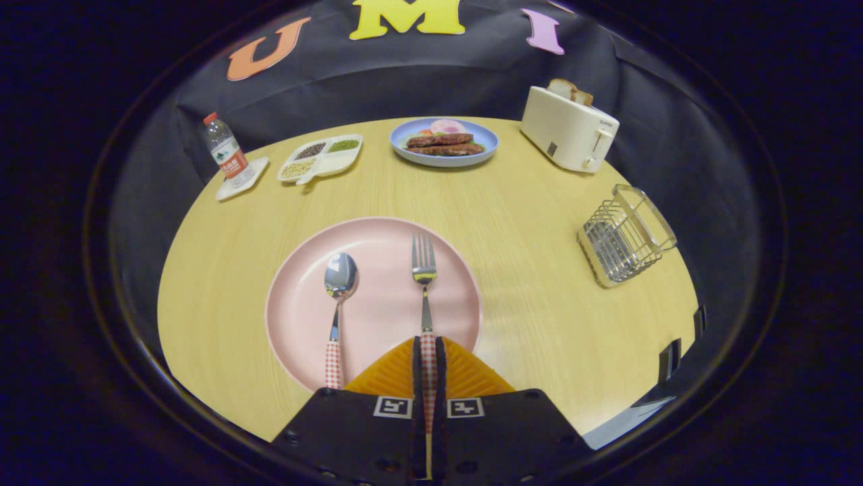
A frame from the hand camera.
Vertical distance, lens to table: 20.3 centimeters.
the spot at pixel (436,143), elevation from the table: 3.0 centimeters.
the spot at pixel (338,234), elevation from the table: 2.2 centimeters.
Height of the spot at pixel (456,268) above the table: 2.2 centimeters.
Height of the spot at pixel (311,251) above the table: 2.3 centimeters.
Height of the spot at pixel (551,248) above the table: 0.0 centimeters.
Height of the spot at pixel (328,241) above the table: 2.1 centimeters.
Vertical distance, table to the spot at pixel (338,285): 1.9 centimeters.
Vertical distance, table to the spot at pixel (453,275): 1.8 centimeters.
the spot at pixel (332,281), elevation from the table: 1.8 centimeters.
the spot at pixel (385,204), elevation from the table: 0.0 centimeters.
